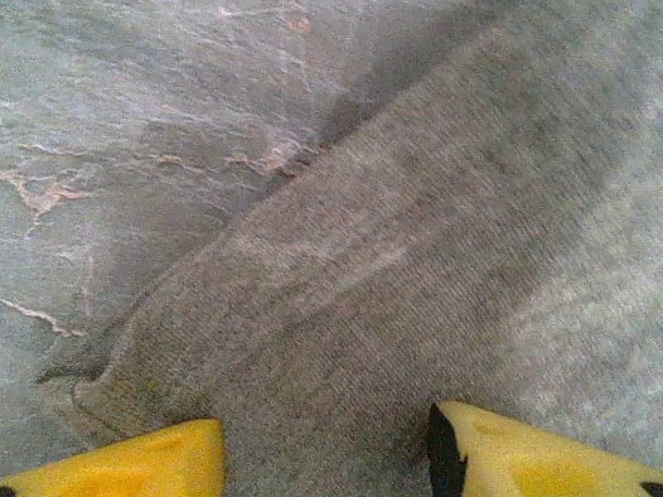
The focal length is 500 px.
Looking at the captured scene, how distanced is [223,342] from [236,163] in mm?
32

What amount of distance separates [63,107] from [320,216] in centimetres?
4.6

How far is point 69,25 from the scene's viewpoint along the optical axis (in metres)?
0.08

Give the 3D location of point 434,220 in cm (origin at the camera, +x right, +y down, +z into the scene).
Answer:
(1.9, -0.5, 9.3)

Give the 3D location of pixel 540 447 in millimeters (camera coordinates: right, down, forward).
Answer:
(31, 29, 73)

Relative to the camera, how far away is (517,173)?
3.76 inches

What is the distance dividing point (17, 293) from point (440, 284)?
75 millimetres

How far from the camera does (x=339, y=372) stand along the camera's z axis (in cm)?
9.2

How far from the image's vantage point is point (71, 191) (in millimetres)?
82

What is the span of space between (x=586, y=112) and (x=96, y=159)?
92mm

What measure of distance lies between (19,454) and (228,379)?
0.04 meters

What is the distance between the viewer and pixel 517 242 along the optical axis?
9.7 centimetres

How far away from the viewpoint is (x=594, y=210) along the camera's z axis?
3.97 inches

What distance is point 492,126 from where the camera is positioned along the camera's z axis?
0.09 metres

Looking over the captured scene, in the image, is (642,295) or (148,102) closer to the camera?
(148,102)

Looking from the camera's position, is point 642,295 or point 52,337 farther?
point 642,295

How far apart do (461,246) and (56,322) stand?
0.07 meters

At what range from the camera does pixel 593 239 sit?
101 mm

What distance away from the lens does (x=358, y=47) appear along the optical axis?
0.09 m

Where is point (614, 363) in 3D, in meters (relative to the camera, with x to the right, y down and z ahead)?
(0.061, 0.025, 0.109)
